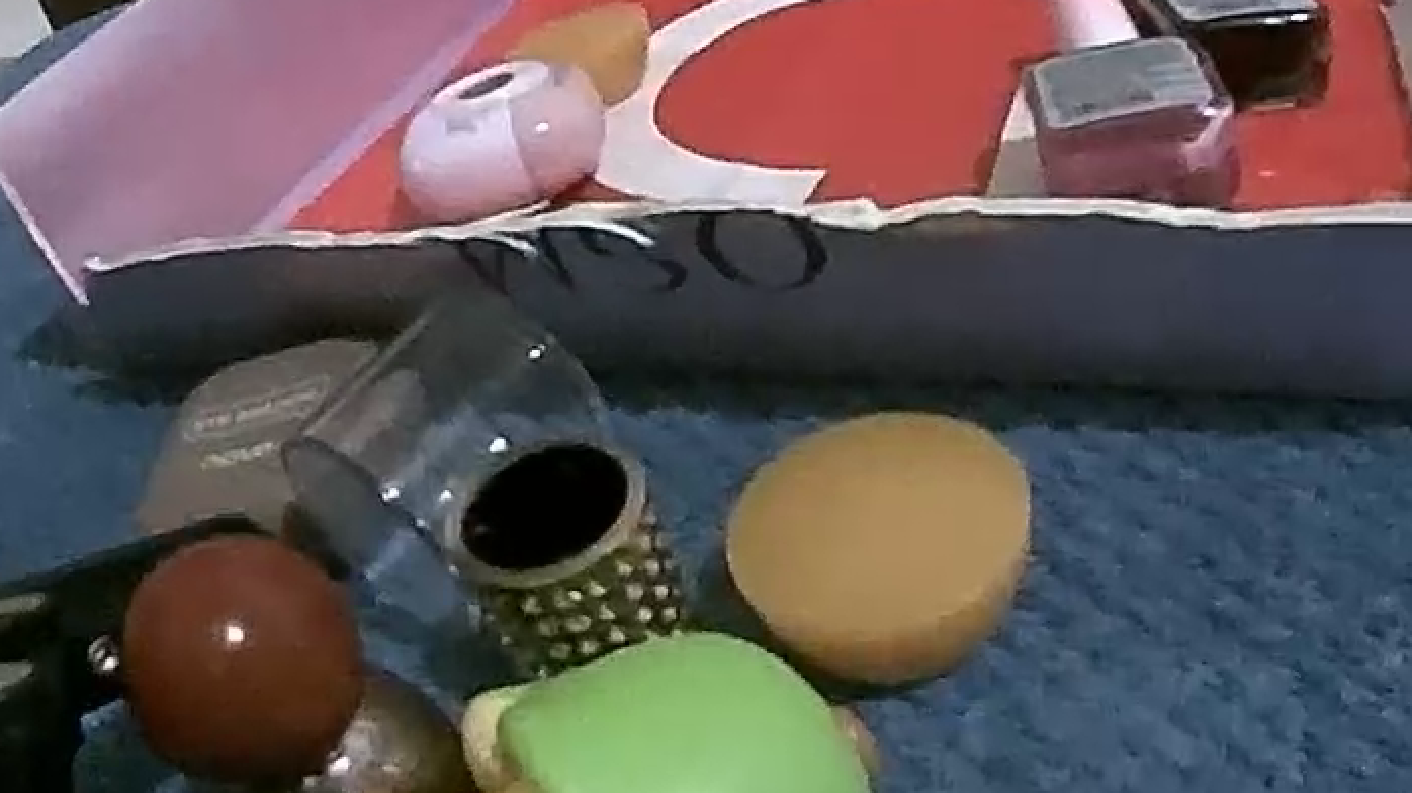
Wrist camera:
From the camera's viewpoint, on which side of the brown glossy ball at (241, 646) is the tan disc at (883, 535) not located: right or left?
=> left
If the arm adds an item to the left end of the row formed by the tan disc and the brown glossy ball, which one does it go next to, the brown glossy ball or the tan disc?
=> the brown glossy ball
